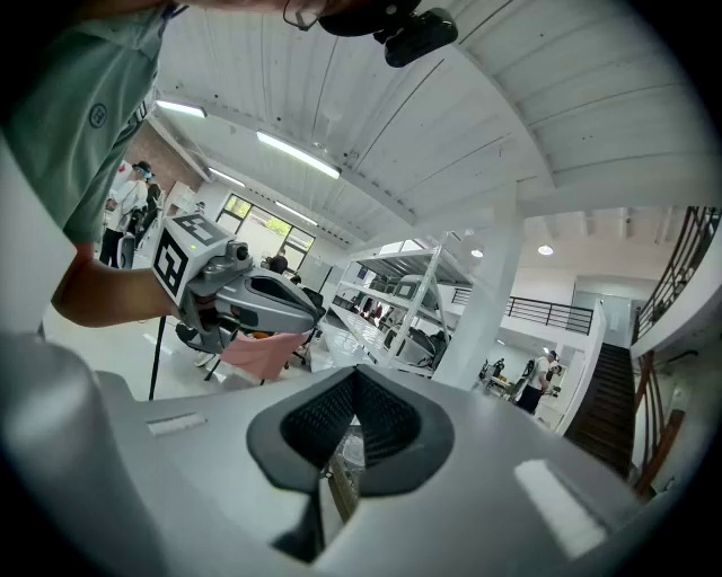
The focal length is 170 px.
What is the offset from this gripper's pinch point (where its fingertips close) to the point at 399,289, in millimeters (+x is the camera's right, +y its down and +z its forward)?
(372, -22, 1371)

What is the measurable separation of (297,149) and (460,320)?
2478mm

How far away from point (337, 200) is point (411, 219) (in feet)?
5.44

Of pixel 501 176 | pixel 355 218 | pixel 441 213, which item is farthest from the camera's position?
pixel 355 218

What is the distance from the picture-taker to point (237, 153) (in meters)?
2.65

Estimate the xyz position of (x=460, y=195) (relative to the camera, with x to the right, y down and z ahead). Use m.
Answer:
(1.235, -1.088, 1.746)

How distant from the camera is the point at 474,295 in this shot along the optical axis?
3.912 ft

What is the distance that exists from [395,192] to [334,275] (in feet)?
13.25

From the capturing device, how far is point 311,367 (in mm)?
2258

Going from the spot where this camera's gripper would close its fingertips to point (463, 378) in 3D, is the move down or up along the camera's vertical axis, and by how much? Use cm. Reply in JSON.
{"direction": "down", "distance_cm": 60.9}

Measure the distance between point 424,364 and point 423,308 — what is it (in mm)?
492

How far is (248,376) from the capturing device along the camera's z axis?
5.762ft

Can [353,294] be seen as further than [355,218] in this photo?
Yes

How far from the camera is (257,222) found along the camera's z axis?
531.1cm

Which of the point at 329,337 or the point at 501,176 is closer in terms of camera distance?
the point at 501,176

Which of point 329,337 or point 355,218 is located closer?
point 329,337

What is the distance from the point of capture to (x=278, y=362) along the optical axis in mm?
1429

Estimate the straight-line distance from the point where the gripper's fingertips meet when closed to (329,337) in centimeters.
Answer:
242.0

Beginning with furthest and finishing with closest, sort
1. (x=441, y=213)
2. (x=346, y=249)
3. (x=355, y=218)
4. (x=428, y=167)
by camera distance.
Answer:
(x=346, y=249) > (x=355, y=218) > (x=441, y=213) > (x=428, y=167)

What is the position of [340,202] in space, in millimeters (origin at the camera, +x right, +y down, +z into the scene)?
(-388, -1778, 3427)

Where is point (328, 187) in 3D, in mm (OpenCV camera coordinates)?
(-565, -1880, 2997)

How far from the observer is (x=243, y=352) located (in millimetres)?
1279

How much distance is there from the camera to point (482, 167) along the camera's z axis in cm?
123.6

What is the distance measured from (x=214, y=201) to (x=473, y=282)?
25.135ft

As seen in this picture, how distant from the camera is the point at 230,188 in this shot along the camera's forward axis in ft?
15.87

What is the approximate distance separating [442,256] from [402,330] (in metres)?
0.63

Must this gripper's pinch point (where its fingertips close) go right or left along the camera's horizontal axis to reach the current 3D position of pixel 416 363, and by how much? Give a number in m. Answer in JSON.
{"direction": "right", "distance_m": 0.464}
